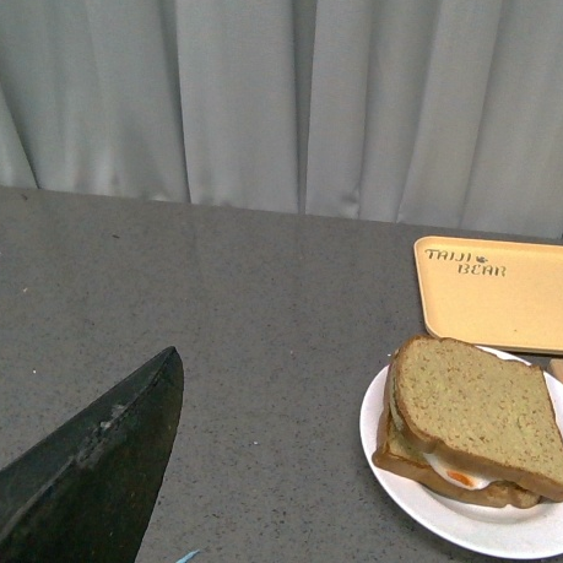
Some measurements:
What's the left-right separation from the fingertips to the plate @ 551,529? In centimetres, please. 13.8 cm to the right.
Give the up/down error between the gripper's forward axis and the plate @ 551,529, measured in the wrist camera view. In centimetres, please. 25.5 cm down.
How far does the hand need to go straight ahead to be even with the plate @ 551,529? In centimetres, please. Approx. 12.6 cm.
